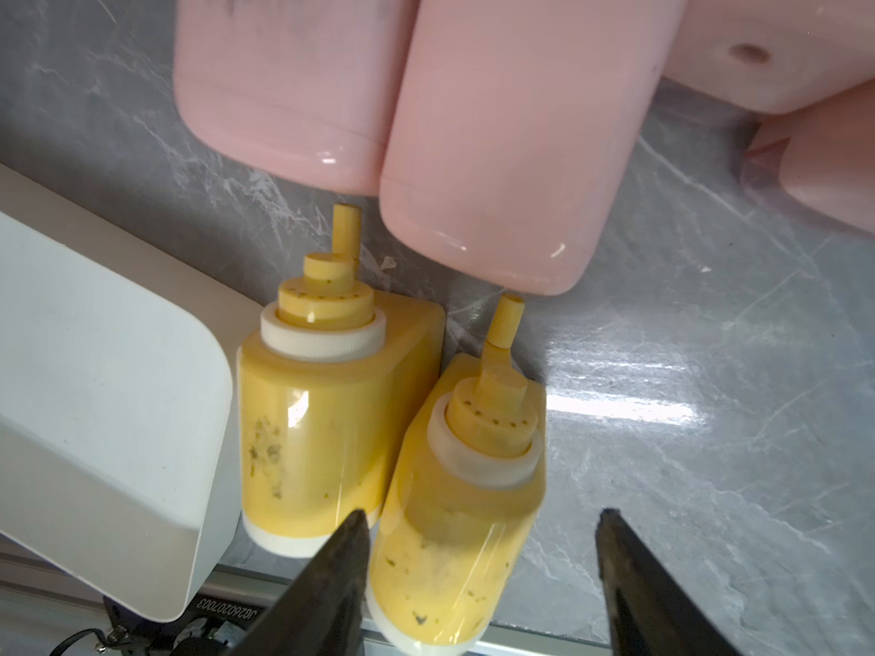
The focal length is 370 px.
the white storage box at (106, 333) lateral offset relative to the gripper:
217 millimetres to the left
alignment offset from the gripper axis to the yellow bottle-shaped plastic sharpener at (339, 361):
41 millimetres to the left; 32 millimetres up
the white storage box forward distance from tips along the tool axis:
120 millimetres
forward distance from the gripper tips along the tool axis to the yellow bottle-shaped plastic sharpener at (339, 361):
25 millimetres
